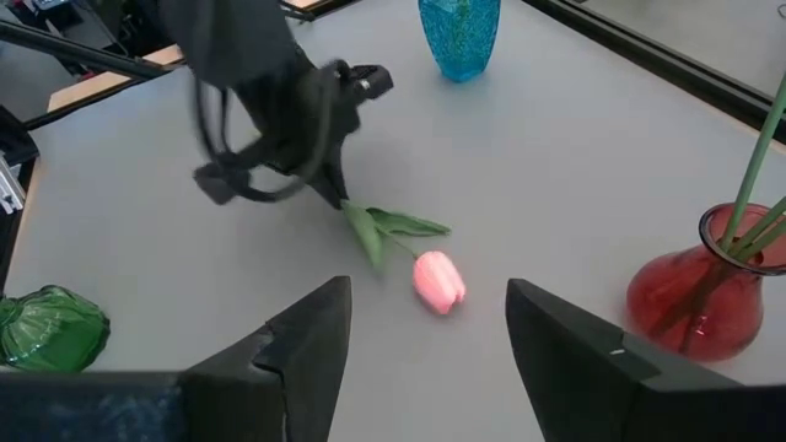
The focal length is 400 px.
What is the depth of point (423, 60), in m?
0.52
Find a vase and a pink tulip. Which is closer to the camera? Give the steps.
Vase: pixel (694, 290), depth ≈ 22.7 cm
Pink tulip: pixel (440, 287), depth ≈ 29.5 cm
Comparison: 22.7 < 29.5
Closer: vase
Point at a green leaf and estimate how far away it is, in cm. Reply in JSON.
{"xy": [356, 214], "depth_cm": 36.8}
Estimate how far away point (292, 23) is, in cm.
64.2
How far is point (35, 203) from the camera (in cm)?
49.4
